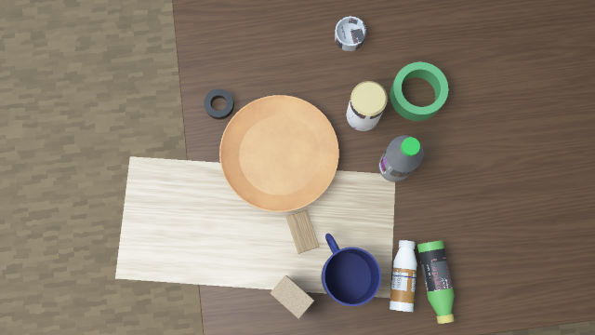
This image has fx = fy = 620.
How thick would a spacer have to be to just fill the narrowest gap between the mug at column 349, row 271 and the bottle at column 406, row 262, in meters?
0.034
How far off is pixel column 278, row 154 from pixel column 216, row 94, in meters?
0.172
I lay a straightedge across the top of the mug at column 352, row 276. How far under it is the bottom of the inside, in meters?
0.116
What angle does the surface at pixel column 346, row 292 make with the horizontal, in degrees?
0
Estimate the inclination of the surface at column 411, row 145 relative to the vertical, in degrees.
90
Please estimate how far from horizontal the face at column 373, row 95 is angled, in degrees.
0
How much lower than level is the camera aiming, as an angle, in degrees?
79
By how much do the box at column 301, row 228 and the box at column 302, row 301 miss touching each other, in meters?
0.046
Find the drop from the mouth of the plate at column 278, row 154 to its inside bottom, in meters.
0.022
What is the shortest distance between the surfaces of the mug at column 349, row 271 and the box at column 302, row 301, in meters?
0.027
